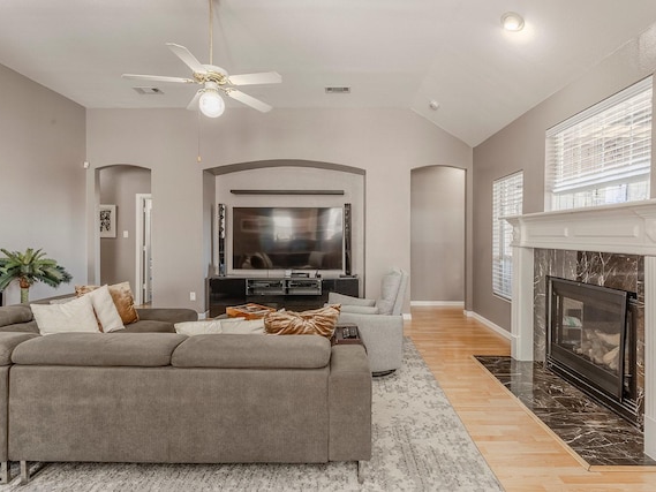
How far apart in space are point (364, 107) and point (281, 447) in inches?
207

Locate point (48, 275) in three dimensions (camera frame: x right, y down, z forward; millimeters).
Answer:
(-3152, 339, 4662)

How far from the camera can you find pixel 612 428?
2.66m

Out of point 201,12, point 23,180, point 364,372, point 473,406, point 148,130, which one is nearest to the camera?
point 364,372

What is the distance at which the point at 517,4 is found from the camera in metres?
3.18

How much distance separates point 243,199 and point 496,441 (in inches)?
212

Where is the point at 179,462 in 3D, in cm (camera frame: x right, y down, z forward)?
(-77, 112, 211)

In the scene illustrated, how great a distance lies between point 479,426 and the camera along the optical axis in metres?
2.73

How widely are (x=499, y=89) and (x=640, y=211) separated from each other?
8.54 feet

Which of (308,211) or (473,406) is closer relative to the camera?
(473,406)

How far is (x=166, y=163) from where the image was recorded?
248 inches

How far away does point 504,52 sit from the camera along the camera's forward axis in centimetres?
378

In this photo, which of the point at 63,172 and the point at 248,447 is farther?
the point at 63,172

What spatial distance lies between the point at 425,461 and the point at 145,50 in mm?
4755

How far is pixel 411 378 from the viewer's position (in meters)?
3.66

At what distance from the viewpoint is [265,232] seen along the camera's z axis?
6706mm

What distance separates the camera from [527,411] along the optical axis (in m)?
2.95

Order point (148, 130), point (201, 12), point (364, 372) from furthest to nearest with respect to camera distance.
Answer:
point (148, 130) → point (201, 12) → point (364, 372)

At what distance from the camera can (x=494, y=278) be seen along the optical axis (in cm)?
568

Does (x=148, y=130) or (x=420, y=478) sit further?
(x=148, y=130)

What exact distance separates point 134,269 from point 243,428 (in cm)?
644

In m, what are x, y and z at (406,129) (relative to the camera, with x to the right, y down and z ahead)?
(1.23, -1.81, 6.21)

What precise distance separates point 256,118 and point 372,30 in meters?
2.77
